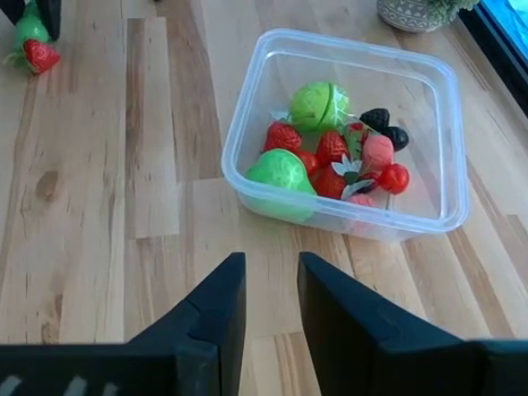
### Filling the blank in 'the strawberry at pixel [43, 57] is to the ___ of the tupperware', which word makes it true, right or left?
left

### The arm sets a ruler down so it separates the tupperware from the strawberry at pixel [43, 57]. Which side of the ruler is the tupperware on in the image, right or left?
right

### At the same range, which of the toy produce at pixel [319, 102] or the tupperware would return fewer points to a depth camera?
the toy produce

